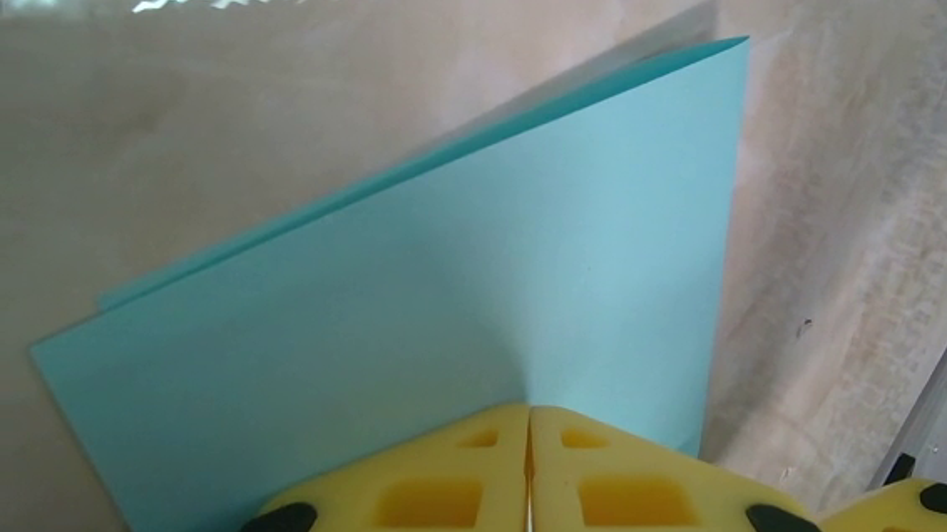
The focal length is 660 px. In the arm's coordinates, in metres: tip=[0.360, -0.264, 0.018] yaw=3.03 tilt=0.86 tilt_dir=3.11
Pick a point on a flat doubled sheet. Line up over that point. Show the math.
Flat doubled sheet: pixel (437, 293)
Where the gripper would land: (516, 428)
Gap right in the image ≈ -0.013 m
Gap up in the image ≈ 0.029 m
Image right, in the arm's axes = (cos(yaw), sin(yaw)) = (cos(3.03), sin(3.03)) = (-0.994, 0.111)
Image up, in the arm's axes = (-sin(yaw), cos(yaw)) = (-0.111, -0.994)
Move = gap right * image right + gap up * image up = -0.013 * (-0.994, 0.111) + 0.029 * (-0.111, -0.994) = (0.010, -0.030) m
New position = tip + move = (0.360, -0.264) + (0.010, -0.030) = (0.370, -0.294) m
Length of the move = sqrt(0.010^2 + (-0.030)^2) = 0.032 m
Lined up already (within 0.02 m)? 0.032 >= 0.02, so no
